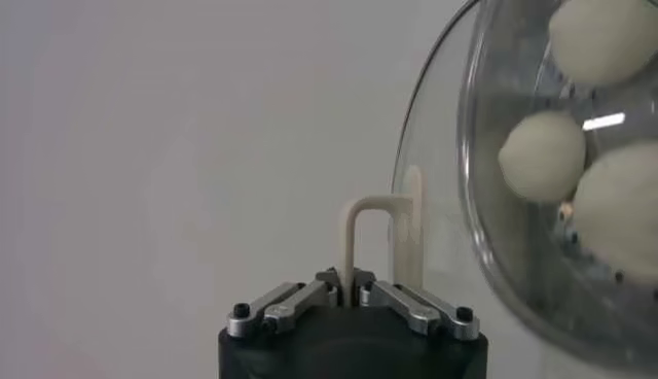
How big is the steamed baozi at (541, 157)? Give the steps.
Real size ≈ 7.9 cm
Opposite edges: (541, 112), (541, 202)
Size in pixels = 202 - 112 = 90 px
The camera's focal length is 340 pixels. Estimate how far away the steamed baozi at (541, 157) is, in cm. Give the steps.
Depth = focal length × real size / size in pixels = 340 × 7.9 / 90 = 29.8 cm
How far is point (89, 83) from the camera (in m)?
0.511
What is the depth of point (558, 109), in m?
0.295
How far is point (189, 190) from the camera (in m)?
0.513
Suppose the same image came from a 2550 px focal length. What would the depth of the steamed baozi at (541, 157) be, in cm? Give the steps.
Depth = focal length × real size / size in pixels = 2550 × 7.9 / 90 = 223.8 cm
